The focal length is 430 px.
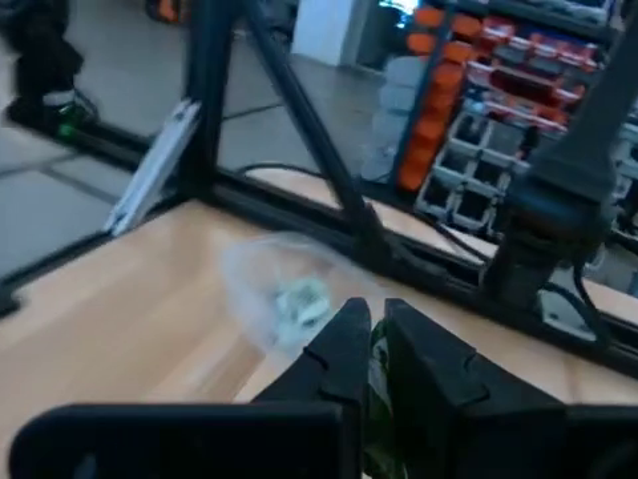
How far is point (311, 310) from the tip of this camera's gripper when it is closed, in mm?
255

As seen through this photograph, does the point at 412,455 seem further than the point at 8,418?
No

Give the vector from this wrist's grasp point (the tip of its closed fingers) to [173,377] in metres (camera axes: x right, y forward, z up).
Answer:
(-0.108, 0.171, -0.070)

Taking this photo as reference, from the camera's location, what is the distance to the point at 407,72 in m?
2.24

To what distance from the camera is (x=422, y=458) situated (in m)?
0.07

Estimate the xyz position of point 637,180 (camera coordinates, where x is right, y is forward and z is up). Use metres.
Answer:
(1.266, 1.661, 0.235)

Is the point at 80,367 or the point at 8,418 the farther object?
the point at 80,367

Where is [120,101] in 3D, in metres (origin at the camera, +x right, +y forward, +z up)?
(-1.288, 2.822, 0.892)

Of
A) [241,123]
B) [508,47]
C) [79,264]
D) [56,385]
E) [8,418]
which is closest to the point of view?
[8,418]

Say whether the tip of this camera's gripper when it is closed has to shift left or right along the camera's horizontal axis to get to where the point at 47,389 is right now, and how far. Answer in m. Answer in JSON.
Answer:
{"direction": "left", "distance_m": 0.173}

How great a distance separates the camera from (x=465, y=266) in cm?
45.5

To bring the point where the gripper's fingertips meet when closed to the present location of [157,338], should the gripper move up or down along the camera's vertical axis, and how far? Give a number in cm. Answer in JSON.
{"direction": "down", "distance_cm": 5.0}

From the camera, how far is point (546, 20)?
1.62 m

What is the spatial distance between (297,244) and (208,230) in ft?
0.30

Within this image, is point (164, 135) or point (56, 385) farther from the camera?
point (164, 135)

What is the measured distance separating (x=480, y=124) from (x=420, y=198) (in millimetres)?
450

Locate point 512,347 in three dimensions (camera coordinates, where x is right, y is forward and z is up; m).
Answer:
(0.176, 0.384, -0.099)

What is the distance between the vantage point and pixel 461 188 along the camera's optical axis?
6.552 feet

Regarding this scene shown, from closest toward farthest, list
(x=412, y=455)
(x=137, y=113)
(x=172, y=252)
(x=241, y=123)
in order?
(x=412, y=455), (x=172, y=252), (x=137, y=113), (x=241, y=123)

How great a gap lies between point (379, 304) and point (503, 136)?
173.6 centimetres

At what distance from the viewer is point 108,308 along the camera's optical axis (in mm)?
320

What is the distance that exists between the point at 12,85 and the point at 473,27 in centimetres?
197.9

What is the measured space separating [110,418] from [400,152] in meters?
2.44

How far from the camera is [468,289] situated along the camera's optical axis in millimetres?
424

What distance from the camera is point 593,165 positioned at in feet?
1.13

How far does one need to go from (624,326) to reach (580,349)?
6.5cm

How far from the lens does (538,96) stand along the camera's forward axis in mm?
1812
